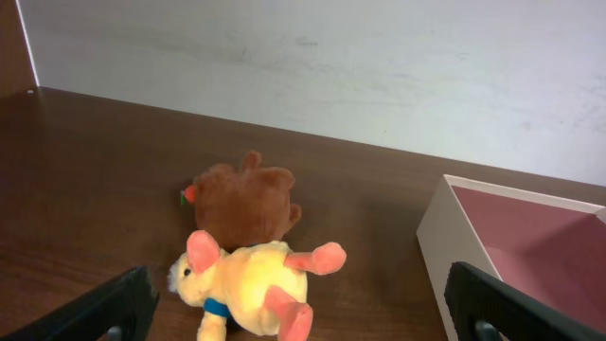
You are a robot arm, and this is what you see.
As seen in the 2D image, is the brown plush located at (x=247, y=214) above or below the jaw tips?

Above.

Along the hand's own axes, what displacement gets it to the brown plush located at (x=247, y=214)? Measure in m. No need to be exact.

0.05 left; 0.09 down; 0.17 forward

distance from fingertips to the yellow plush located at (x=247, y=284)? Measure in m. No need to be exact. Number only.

0.14

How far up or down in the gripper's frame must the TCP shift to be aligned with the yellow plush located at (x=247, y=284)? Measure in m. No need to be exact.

0.10 down

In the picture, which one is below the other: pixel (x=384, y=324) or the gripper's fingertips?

Pixel (x=384, y=324).

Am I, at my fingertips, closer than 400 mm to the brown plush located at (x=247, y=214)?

Yes.

